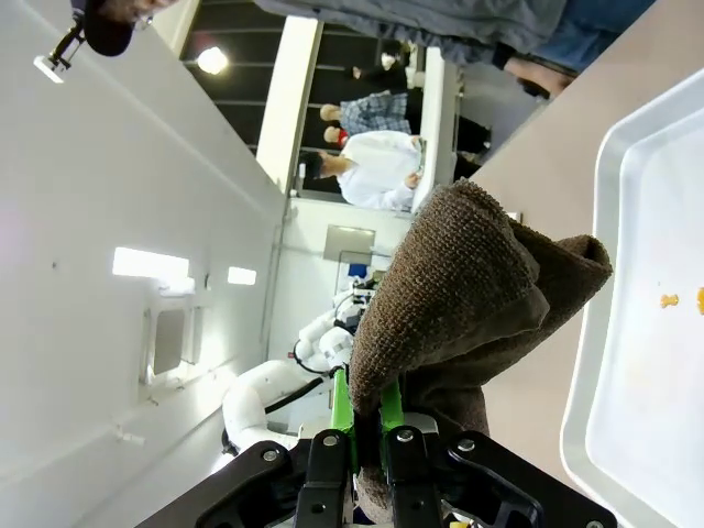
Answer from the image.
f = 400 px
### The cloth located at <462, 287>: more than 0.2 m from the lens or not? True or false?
False

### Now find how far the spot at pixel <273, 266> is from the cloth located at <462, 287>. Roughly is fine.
Roughly 5.9 m

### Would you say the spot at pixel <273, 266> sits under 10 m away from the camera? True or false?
True

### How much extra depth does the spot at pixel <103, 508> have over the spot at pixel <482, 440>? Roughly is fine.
Roughly 1.8 m

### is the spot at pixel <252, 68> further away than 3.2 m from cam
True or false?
True

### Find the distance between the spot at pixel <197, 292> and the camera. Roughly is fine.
Roughly 3.4 m

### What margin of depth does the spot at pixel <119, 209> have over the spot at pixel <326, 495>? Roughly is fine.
Roughly 2.1 m

